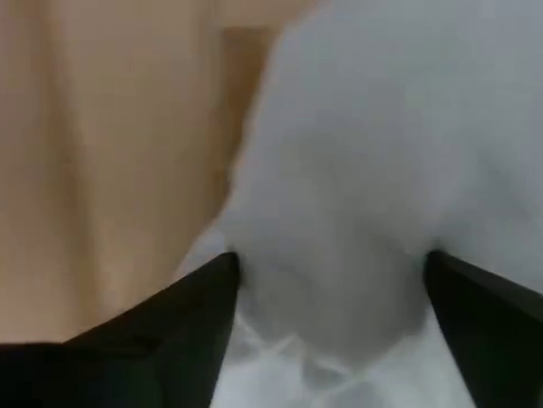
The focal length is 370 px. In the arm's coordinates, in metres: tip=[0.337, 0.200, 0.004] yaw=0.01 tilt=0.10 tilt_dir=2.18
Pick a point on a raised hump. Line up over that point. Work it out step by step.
Raised hump: at (330, 261)
Spot straight below the gripper: (332, 267)
Gap right in the picture ≈ -0.001 m
Gap up in the picture ≈ 0.001 m
Picture right, in the arm's axes = (cos(yaw), sin(yaw)) = (cos(0.01), sin(0.01)) = (1.000, 0.010)
Picture up, in the arm's axes = (-sin(yaw), cos(yaw)) = (-0.010, 1.000)
Move = gap right × picture right + gap up × picture up = -0.001 × (1.000, 0.010) + 0.001 × (-0.010, 1.000) = (-0.001, 0.001) m
New position = tip + move = (0.337, 0.200) + (-0.001, 0.001) = (0.336, 0.201) m
Length of the move = √((-0.001)² + 0.001²) = 0.001 m
Lined up to begin with (within 0.02 m)? 0.001 < 0.02, so yes
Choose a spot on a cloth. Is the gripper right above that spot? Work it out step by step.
Cloth: at (387, 136)
Spot straight below the gripper: (332, 267)
Gap right in the picture ≈ 0.014 m
Gap up in the picture ≈ 0.038 m
Picture right, in the arm's axes = (cos(yaw), sin(yaw)) = (cos(0.01), sin(0.01)) = (1.000, 0.010)
Picture up, in the arm's axes = (-sin(yaw), cos(yaw)) = (-0.010, 1.000)
Move = gap right × picture right + gap up × picture up = 0.014 × (1.000, 0.010) + 0.038 × (-0.010, 1.000) = (0.014, 0.038) m
New position = tip + move = (0.337, 0.200) + (0.014, 0.038) = (0.351, 0.238) m
Length of the move = √(0.014² + 0.038²) = 0.040 m
Lined up (within 0.02 m)? 0.040 ≥ 0.02, so no
